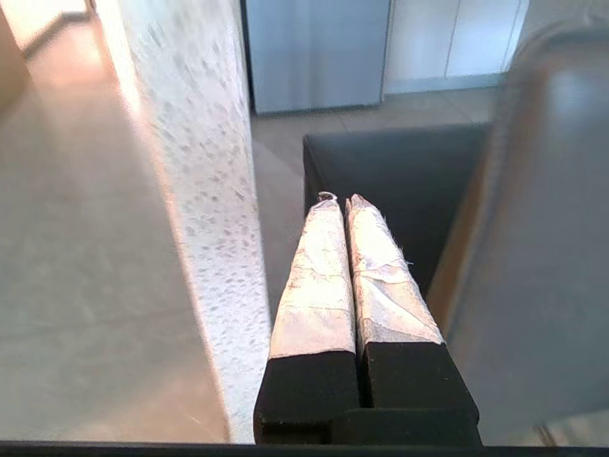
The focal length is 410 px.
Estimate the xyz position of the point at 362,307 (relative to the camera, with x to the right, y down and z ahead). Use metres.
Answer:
(0.013, 0.018, 0.092)

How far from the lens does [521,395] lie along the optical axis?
0.790 feet

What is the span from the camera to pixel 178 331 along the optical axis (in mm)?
1019

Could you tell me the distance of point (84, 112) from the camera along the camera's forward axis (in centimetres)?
209.2

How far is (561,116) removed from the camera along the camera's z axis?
13.9 centimetres

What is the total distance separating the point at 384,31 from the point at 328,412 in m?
2.03

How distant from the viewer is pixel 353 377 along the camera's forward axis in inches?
2.99

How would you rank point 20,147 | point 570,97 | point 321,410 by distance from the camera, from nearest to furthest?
1. point 321,410
2. point 570,97
3. point 20,147

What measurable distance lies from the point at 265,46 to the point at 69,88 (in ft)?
4.33

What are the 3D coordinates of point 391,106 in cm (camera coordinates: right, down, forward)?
(45.8, -63.9, 214.7)

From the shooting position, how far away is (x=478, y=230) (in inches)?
6.79

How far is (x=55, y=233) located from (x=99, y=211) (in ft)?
0.51

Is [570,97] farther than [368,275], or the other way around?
[570,97]

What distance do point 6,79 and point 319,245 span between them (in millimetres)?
2550

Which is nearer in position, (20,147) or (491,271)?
(491,271)

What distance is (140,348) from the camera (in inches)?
38.38

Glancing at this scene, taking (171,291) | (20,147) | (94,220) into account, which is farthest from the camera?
(20,147)

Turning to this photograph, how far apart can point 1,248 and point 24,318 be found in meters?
0.35

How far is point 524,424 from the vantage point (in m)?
0.27

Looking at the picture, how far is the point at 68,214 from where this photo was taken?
1401mm

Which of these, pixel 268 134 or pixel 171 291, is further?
pixel 268 134

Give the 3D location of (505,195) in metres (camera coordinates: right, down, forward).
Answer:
(0.080, -0.013, 0.161)

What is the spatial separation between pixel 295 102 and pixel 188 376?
142.7 centimetres
